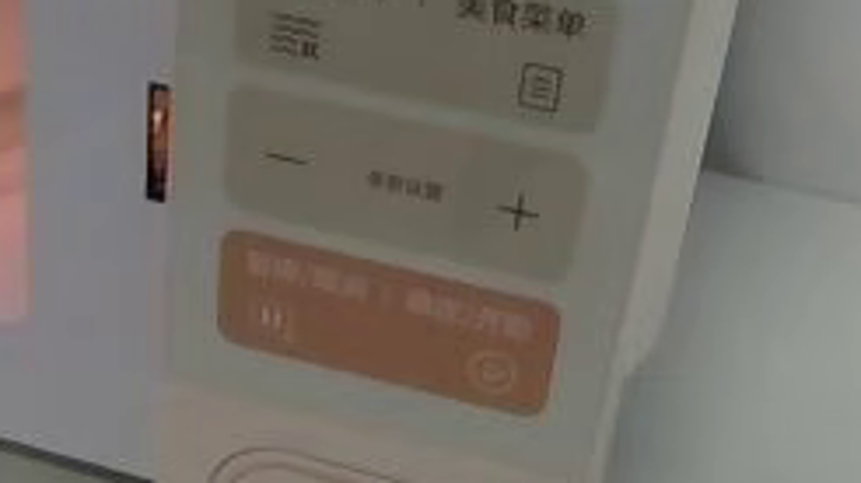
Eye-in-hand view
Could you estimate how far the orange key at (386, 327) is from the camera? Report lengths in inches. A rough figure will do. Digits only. 9
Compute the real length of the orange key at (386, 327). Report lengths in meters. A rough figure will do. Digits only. 0.06
